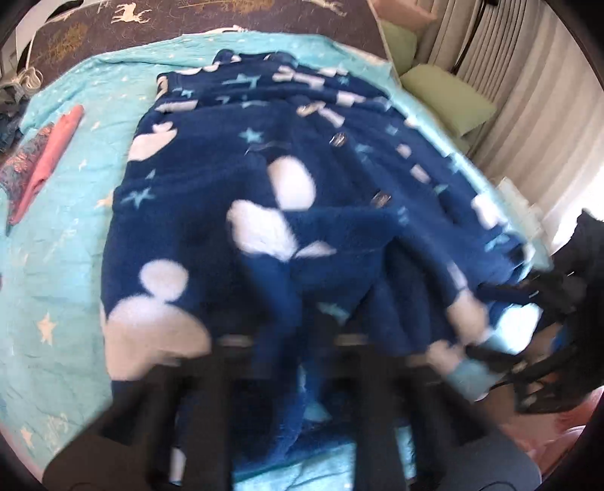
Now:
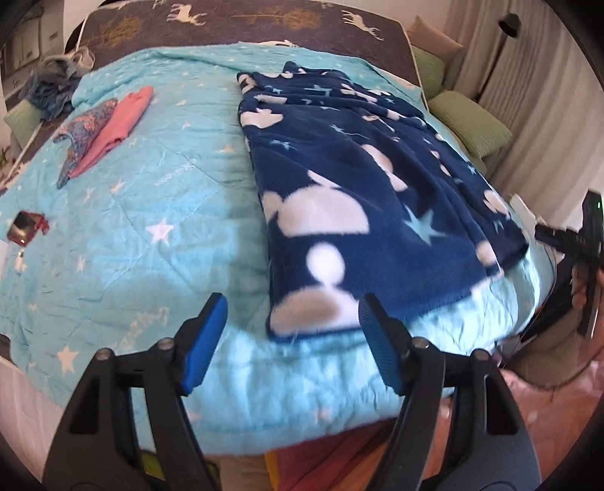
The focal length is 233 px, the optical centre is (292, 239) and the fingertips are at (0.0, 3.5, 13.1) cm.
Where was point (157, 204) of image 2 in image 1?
[41, 292]
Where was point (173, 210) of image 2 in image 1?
[51, 302]
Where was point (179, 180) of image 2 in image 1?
[59, 254]
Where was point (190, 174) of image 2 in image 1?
[70, 244]
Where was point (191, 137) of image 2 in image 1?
[83, 183]
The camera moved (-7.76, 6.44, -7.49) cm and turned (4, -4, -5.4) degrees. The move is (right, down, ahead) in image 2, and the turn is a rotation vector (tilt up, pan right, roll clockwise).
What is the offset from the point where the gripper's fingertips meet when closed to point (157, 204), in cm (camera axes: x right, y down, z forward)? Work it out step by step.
Match in image 1: (41, 292)
Lens distortion: too large to triangulate
Estimated depth ≈ 19.0 cm
Right of the camera ≈ -12.6 cm
Down from the camera ≈ -3.2 cm
From the fingertips = (right, down, depth) − fingertips = (-12.6, -3.2, 19.0) − (0.0, 3.5, 13.1) = (-12.6, -6.7, 5.9) cm
Between the fingers? no
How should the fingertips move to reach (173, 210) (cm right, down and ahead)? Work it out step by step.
Match in image 1: (51, 302)
Lens distortion: too large to triangulate
Estimated depth ≈ 18.6 cm
Right of the camera ≈ -10.6 cm
Down from the camera ≈ -2.5 cm
From the fingertips = (right, down, depth) − fingertips = (-10.6, -2.5, 18.6) − (0.0, 3.5, 13.1) = (-10.6, -6.0, 5.5) cm
Between the fingers? no
